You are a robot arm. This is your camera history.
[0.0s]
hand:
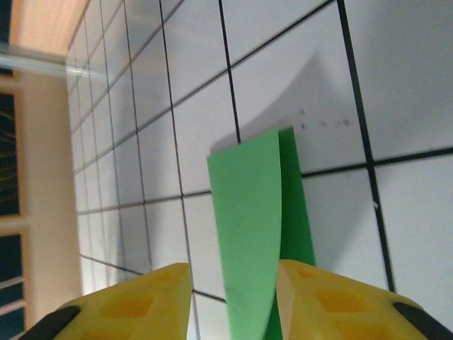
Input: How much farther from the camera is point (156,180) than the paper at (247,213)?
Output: 4.8 inches
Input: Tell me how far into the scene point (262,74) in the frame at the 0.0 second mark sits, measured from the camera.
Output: 8.2 inches
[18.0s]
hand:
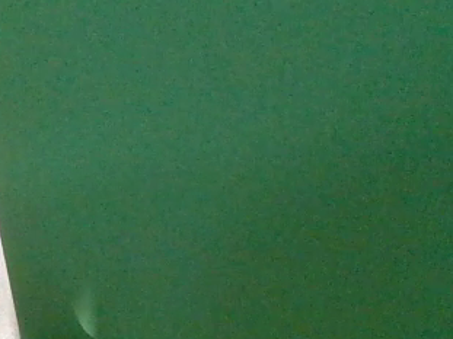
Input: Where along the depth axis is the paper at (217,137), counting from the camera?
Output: 3.2 inches
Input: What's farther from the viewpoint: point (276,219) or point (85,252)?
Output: point (85,252)
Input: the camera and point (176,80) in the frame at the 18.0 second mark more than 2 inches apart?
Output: yes
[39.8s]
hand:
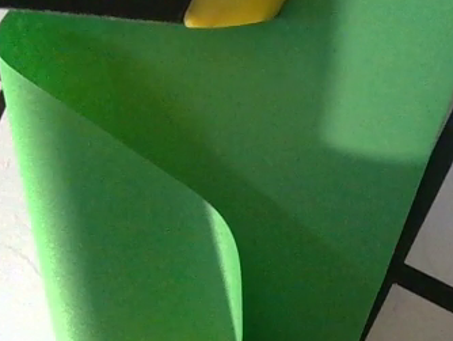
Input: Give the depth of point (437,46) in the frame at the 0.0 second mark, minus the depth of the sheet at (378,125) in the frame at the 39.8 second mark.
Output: 1.2 inches
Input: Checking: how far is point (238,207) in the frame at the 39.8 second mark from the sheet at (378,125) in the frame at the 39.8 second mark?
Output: 1.2 inches
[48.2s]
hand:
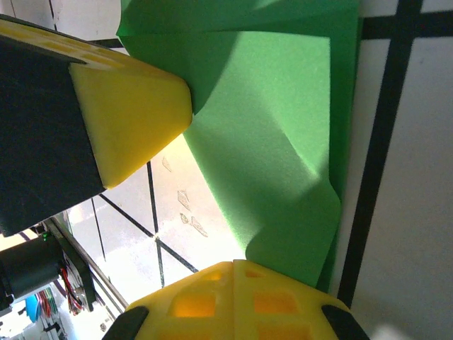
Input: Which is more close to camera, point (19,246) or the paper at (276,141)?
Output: the paper at (276,141)
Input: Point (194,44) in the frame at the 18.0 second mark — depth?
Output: 3.2 inches
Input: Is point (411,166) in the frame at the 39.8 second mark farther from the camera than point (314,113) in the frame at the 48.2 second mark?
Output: yes
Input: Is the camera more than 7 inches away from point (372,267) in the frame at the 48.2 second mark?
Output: no
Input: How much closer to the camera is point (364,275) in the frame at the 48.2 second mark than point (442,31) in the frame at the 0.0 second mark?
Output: 2.2 inches
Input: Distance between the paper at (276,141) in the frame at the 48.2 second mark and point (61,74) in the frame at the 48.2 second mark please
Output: 2.2 inches
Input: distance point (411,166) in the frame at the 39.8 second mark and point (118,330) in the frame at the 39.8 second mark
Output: 2.5 inches
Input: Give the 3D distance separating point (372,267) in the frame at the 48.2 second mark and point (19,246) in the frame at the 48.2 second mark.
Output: 16.1 inches
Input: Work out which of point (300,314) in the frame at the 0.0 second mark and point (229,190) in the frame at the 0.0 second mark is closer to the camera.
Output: point (300,314) in the frame at the 0.0 second mark
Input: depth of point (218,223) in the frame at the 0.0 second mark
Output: 10.1 inches
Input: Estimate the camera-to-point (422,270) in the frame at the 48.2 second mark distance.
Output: 2.4 inches
